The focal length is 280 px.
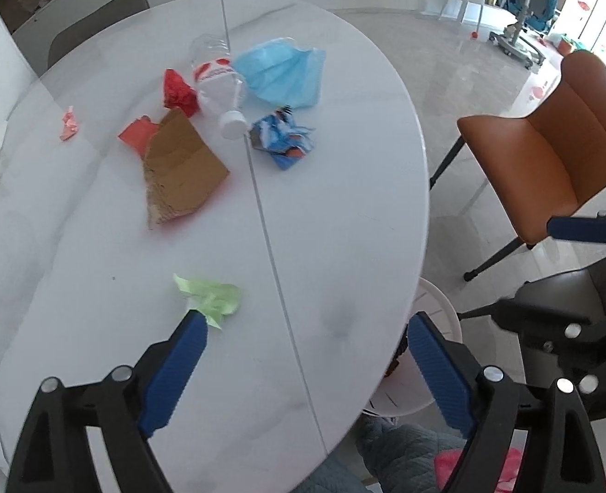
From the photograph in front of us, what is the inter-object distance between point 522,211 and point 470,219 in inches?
19.85

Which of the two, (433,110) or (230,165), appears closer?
(230,165)

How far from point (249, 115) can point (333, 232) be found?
190 millimetres

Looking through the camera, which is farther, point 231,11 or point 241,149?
point 231,11

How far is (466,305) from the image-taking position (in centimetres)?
95.5

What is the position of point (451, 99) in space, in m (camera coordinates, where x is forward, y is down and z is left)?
(1.360, -0.875, -0.885)

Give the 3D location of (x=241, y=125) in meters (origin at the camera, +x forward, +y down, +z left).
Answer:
(0.281, -0.130, 0.066)

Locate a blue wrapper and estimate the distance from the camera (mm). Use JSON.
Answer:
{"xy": [283, 136], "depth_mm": 285}

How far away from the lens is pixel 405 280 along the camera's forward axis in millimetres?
248

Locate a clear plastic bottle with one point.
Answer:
[219, 76]

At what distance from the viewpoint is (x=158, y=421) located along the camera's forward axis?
62mm

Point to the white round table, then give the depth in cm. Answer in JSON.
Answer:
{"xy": [348, 229], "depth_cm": 26.8}

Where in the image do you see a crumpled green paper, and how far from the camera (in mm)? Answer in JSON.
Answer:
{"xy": [210, 301], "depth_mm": 226}

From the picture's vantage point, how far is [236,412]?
0.697 feet

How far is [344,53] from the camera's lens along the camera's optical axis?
1.228ft

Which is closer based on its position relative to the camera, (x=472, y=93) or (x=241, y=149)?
(x=241, y=149)

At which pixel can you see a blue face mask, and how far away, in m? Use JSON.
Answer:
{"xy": [283, 70], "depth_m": 0.297}

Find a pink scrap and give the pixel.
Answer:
(70, 123)

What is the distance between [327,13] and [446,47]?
6.269 feet

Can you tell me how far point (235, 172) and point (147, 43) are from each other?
50.2 centimetres

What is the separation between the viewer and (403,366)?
0.577 metres

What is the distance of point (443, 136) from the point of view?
1.247 metres

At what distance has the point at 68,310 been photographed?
0.809ft
